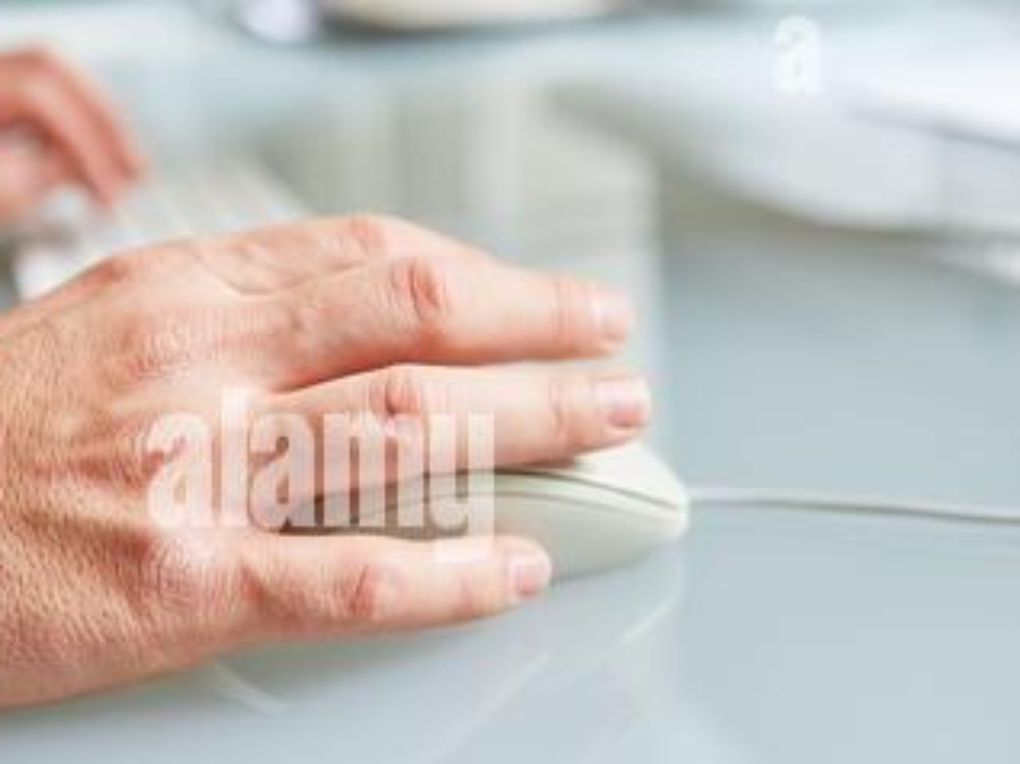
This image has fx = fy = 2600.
The estimated depth of the computer keyboard from the camera is ninety-four centimetres.
For point (585, 133) versus the white computer mouse, the deeper object is point (585, 133).
Between point (691, 739) and point (578, 130), the lens is nearest to point (691, 739).
Point (219, 473) is at a depth of sixty-four centimetres.
